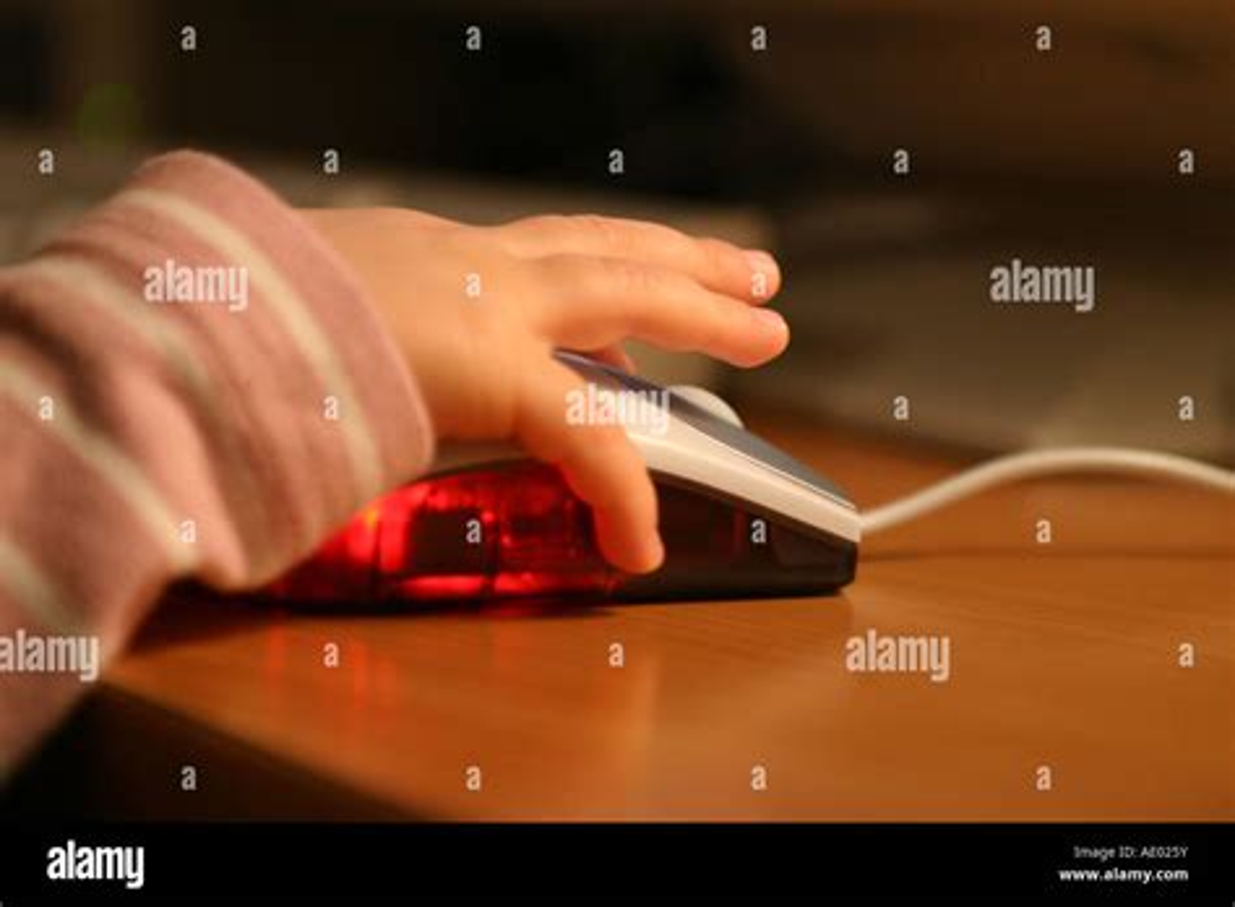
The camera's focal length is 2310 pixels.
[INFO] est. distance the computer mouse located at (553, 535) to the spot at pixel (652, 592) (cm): 2.2
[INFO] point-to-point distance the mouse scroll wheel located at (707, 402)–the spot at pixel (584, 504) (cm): 4.6
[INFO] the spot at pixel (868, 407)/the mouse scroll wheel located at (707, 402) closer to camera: mouse scroll wheel located at (707, 402)
